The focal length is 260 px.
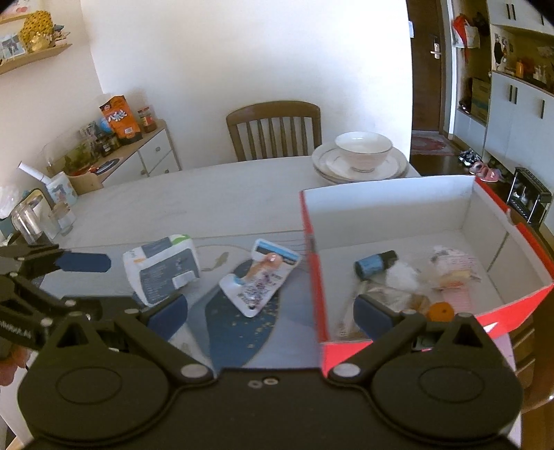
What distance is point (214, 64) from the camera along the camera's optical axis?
101.4 centimetres

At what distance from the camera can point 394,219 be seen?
0.351m

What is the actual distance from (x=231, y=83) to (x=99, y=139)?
711mm

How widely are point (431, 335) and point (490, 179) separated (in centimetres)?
248.7

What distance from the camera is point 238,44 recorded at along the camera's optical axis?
940 mm

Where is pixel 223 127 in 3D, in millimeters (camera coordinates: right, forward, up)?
(-250, 1244, 570)

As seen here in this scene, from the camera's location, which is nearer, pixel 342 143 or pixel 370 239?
pixel 370 239

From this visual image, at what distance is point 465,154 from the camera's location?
6.267 ft

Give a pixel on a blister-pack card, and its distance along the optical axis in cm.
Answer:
(258, 280), 34.8 cm

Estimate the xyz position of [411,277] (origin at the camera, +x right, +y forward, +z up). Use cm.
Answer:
(17.8, 29.4, -5.2)

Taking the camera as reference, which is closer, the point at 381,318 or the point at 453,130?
the point at 381,318

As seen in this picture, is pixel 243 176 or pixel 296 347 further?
pixel 243 176

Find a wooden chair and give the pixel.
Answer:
(275,128)

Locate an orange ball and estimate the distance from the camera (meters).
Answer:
(440, 311), 0.242 meters

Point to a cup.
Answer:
(41, 214)

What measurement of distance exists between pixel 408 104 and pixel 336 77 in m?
0.395

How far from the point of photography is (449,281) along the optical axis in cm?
25.5

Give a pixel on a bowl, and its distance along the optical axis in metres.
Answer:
[362,155], 0.434 metres

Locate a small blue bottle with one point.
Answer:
(374, 263)

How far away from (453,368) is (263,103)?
124.8 cm

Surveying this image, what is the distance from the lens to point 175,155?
4.416 ft

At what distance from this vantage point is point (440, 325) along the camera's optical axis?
7.4 cm

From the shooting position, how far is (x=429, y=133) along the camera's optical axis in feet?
8.153
